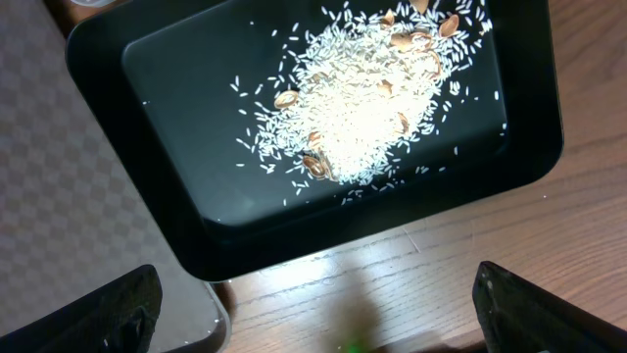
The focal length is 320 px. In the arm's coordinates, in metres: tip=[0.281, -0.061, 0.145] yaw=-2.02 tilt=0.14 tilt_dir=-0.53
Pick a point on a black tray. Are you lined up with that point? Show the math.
Black tray: pixel (158, 53)
Going straight down, the gripper lands at: (309, 163)
Offset right in the image: about -0.105 m
Offset up in the image: about 0.080 m
Image right, in the arm's axes = (cos(yaw), sin(yaw)) = (cos(-2.02), sin(-2.02)) = (-0.434, -0.901)
Image up, in the arm's axes = (-sin(yaw), cos(yaw)) = (0.901, -0.434)
Move = offset right * image right + offset up * image up = -0.105 * (-0.434, -0.901) + 0.080 * (0.901, -0.434) = (0.118, 0.060) m
Goal = tip + move = (0.281, -0.061) + (0.118, 0.060) = (0.399, -0.001) m
Distance to move = sqrt(0.118^2 + 0.060^2) = 0.132 m
Lined up (within 0.02 m)? 0.132 >= 0.02, so no
